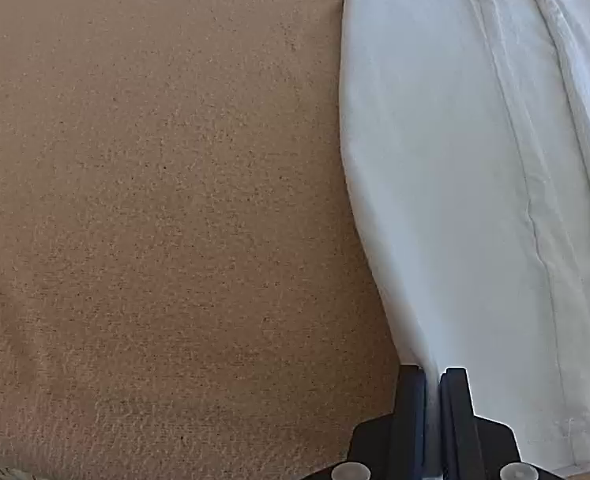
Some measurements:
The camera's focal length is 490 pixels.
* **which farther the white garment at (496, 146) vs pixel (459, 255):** white garment at (496, 146)
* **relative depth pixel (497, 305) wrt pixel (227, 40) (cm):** -3.1
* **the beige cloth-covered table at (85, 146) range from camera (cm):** 15.7
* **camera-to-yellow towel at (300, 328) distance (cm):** Not in frame.
